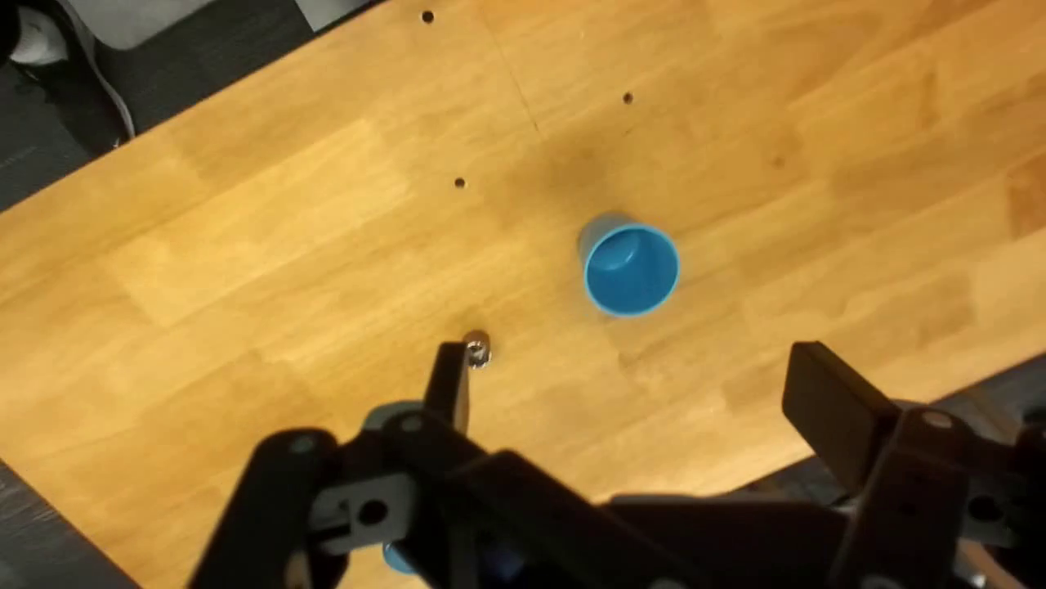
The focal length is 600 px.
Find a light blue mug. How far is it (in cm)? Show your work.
Position in the image: (629, 269)
Endpoints: (583, 272), (678, 253)
Size in the image = sqrt((678 - 583)^2 + (272 - 253)^2) = 97 px
Actual size: about 8.7 cm
Distance from the camera = focal length * actual size / size in the image = 600 * 8.7 / 97 = 53.8 cm
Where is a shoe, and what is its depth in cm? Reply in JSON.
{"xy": [77, 99], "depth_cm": 114.9}
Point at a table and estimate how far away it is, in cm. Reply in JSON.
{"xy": [285, 221], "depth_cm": 52.3}
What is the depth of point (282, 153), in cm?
50.2
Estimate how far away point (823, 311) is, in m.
0.596
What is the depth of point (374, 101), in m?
0.492
